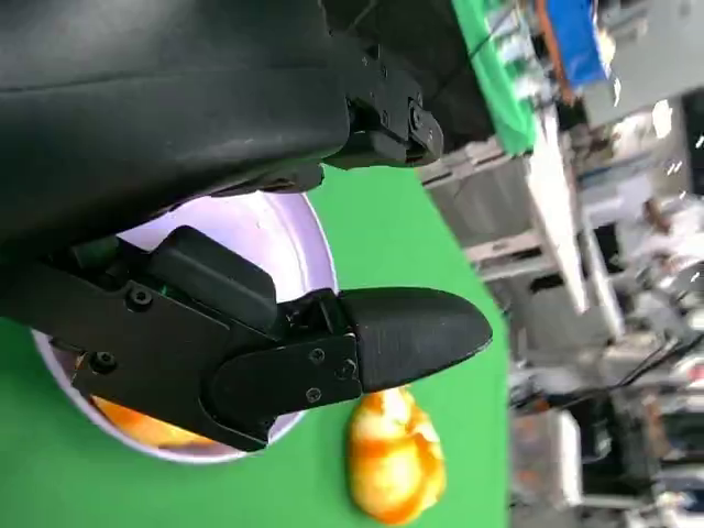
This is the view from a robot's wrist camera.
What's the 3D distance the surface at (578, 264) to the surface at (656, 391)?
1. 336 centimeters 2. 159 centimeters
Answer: 2. 159 centimeters
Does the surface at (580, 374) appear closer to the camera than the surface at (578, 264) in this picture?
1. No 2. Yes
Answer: 1. No
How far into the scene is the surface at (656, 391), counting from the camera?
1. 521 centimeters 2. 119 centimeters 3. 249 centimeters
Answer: 3. 249 centimeters
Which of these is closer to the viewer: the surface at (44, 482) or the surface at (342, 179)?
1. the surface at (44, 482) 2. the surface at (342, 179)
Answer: 1. the surface at (44, 482)
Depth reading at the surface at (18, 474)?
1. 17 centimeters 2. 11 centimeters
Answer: 1. 17 centimeters
